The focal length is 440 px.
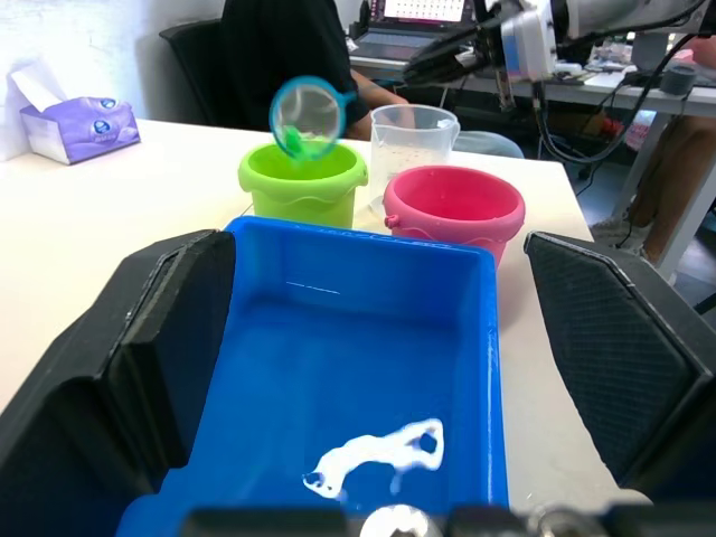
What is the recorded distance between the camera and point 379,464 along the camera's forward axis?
242mm

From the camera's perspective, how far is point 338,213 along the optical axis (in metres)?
0.387

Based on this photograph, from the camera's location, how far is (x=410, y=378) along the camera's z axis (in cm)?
29.4

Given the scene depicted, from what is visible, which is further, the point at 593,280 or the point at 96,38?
the point at 96,38

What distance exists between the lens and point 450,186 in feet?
1.315

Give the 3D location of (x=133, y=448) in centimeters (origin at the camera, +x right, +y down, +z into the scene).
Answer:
(-3.1, 2.5, 6.2)

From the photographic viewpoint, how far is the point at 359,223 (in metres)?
0.457

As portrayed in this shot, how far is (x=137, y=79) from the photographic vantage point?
85.0 cm

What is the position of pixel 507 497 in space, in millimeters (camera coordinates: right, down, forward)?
(63, 93, 178)

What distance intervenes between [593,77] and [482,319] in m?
1.085

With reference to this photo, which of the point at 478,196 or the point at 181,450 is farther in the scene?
the point at 478,196

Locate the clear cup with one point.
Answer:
[413, 137]

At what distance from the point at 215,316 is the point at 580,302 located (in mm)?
66

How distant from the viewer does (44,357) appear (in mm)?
57

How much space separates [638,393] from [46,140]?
29.76 inches

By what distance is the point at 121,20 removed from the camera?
0.800 meters

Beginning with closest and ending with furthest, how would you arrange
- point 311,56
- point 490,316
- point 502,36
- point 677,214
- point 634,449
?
point 634,449
point 490,316
point 502,36
point 311,56
point 677,214

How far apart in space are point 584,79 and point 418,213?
98.8 centimetres
